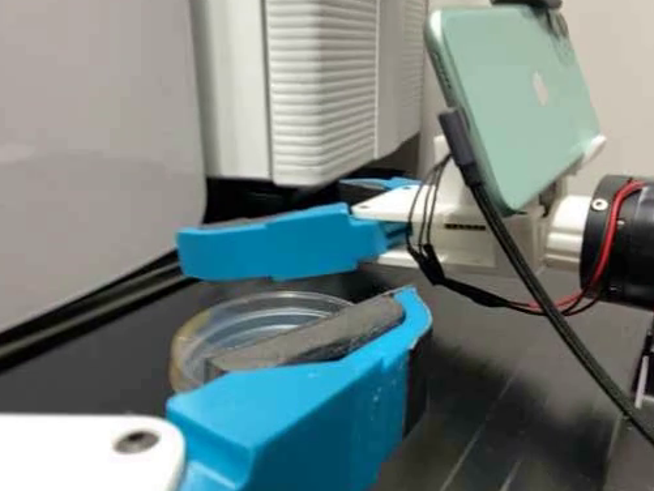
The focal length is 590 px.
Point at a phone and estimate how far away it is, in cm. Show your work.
Position in the image: (516, 101)
Edges: (479, 8), (557, 177)
Apparent size = √((557 - 479)² + (177 - 8)²) = 186 px
True size ≈ 7.4 cm
Depth = focal length × true size / apparent size = 590 × 7.4 / 186 = 23.5 cm
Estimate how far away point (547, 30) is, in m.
0.268
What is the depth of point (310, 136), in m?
0.439
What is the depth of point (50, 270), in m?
0.327
